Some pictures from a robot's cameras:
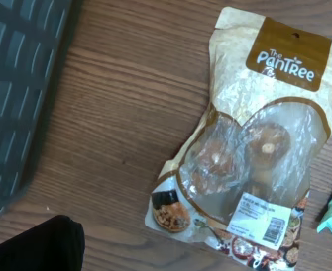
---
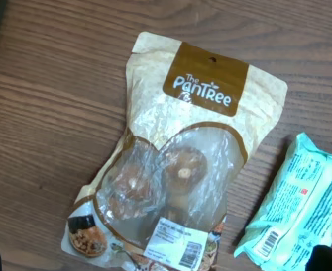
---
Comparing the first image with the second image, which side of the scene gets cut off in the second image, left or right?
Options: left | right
left
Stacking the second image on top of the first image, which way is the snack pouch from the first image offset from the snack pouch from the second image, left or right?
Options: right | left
right
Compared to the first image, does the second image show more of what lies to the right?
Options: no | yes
yes
